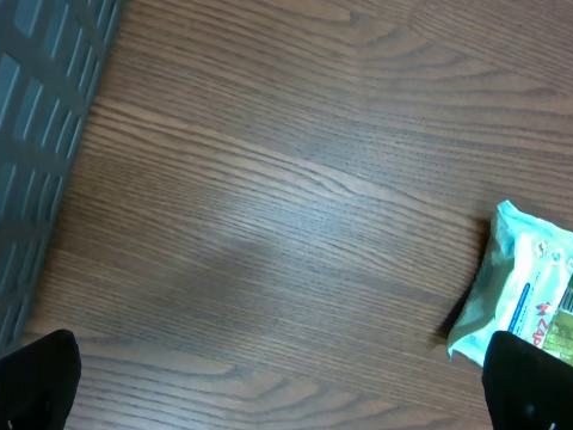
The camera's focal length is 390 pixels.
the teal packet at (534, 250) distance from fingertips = 10.5 inches
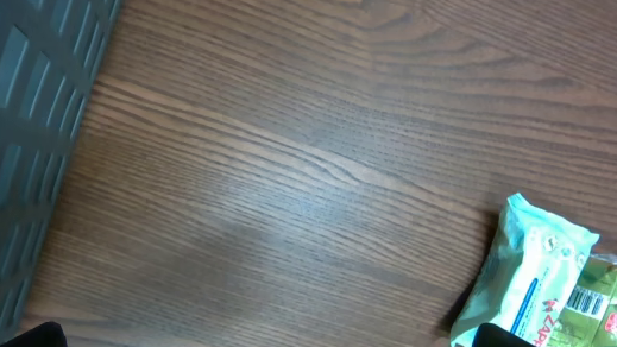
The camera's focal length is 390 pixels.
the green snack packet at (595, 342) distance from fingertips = 14.2 inches
